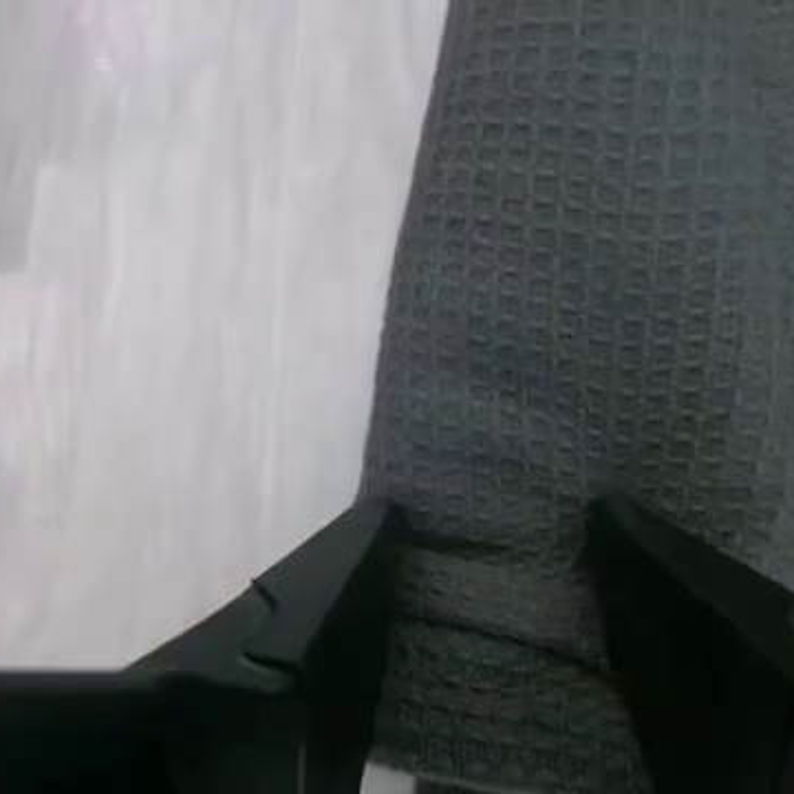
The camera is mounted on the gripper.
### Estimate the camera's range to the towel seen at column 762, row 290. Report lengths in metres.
0.109 m.

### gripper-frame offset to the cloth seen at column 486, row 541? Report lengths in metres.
Left 0.002 m, down 0.001 m and back 0.004 m.

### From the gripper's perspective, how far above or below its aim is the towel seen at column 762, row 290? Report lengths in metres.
Up 0.033 m.

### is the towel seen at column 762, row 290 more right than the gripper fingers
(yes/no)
Yes.

